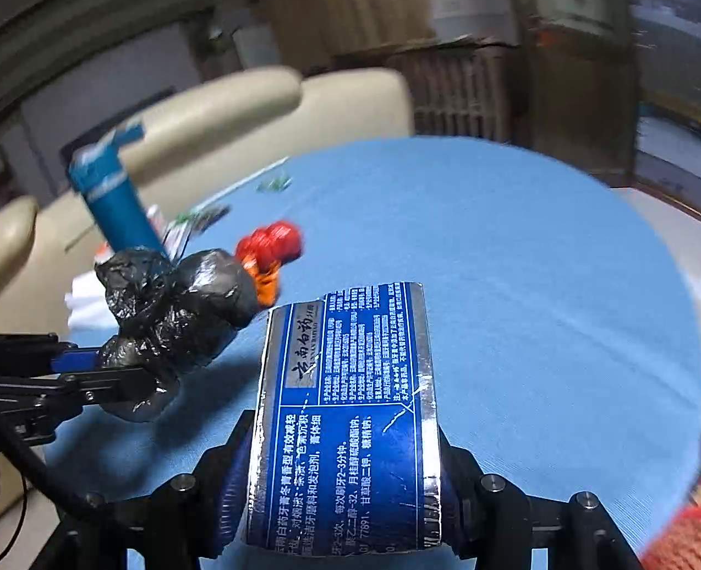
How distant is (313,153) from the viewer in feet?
2.407

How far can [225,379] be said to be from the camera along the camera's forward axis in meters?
0.249

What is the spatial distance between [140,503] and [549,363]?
9.47 inches

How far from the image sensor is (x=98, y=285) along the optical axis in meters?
0.394

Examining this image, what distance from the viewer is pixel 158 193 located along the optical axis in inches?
26.54

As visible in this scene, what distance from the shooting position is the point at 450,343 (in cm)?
23.7

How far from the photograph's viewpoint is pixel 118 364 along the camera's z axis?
0.456 feet

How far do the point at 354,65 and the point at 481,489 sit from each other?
9.659ft

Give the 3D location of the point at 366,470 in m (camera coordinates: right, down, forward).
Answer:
(0.005, 0.048, 0.078)

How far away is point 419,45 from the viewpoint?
6.049 ft

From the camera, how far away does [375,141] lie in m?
0.714

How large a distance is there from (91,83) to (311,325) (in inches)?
189.63

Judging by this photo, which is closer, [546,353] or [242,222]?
[546,353]

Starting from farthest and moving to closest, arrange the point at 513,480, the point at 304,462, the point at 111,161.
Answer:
1. the point at 111,161
2. the point at 513,480
3. the point at 304,462

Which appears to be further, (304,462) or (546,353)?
(546,353)

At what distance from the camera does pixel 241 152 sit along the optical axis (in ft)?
2.467

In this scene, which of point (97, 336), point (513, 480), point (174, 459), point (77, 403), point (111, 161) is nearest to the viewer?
point (77, 403)

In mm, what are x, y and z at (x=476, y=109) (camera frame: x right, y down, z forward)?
(807, -1135, 1852)

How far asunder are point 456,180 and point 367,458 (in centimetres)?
46.1

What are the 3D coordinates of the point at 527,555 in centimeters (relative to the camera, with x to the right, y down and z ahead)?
(3.7, 5.1, 4.4)

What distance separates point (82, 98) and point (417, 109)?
3.883m

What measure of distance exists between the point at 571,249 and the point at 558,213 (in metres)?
0.082

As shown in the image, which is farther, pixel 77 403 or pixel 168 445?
pixel 168 445
